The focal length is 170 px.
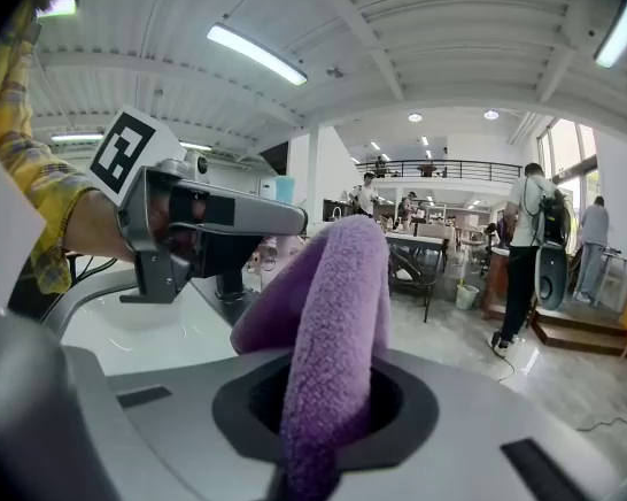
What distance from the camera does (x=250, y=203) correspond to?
119 mm

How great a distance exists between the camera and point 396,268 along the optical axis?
63.49 inches

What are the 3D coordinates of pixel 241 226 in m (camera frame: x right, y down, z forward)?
(-0.052, -0.017, 0.121)

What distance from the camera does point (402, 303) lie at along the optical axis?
1831 mm

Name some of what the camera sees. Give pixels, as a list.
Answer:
- purple cloth (333, 330)

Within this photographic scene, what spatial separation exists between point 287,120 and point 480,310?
4.171m

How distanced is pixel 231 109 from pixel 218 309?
12.391 feet

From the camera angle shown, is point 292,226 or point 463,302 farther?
point 463,302

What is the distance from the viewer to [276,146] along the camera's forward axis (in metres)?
4.025

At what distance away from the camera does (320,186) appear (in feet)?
9.940

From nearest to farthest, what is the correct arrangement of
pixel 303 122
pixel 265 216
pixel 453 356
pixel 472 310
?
pixel 265 216, pixel 453 356, pixel 472 310, pixel 303 122

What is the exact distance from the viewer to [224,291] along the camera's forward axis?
32.8 cm

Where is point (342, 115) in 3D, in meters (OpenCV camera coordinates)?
(0.432, -2.187, 2.377)

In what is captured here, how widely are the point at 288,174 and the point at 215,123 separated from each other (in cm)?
196.6

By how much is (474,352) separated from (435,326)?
0.438 metres

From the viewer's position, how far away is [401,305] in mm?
1802

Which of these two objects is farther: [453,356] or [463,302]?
[463,302]

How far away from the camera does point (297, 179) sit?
3774 millimetres
